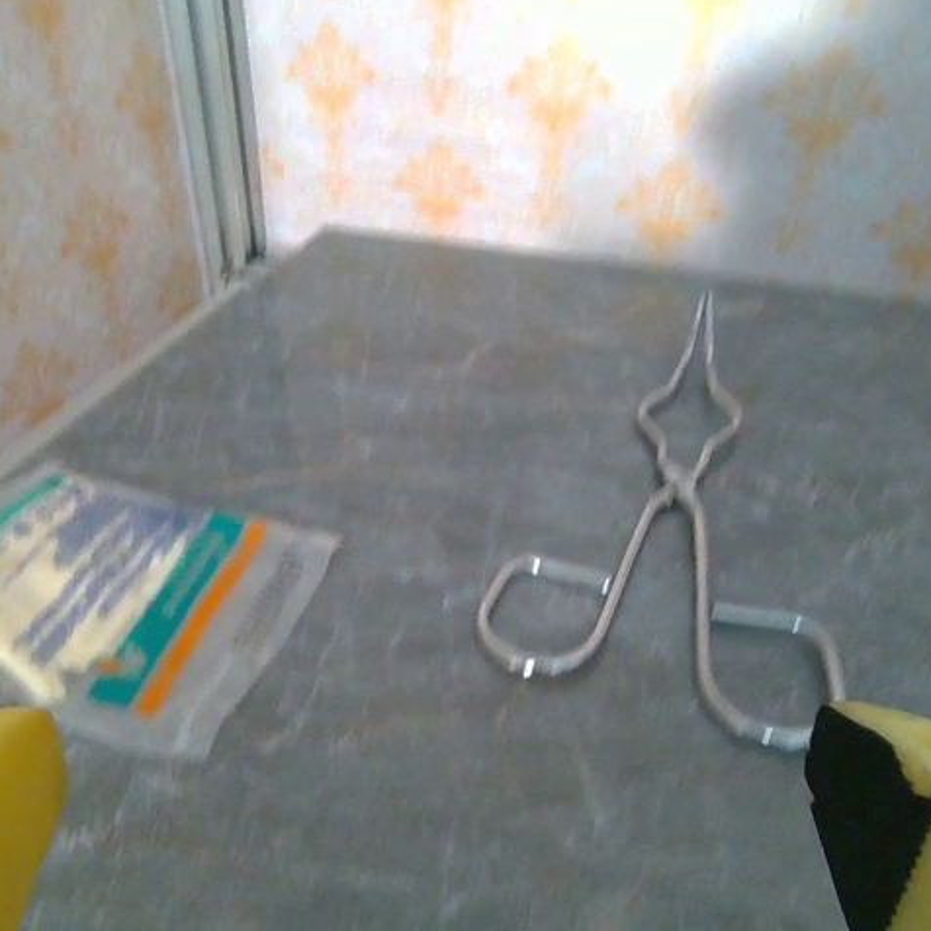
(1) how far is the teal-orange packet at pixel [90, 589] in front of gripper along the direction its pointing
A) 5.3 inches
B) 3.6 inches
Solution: A
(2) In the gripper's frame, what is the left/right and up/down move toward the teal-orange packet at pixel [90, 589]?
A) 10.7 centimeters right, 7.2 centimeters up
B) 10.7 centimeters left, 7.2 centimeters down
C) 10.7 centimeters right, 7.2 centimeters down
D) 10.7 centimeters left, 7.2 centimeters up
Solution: B
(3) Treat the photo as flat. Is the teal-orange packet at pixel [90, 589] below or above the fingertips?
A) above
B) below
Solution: A
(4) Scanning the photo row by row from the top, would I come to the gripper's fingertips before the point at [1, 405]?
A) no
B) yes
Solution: A
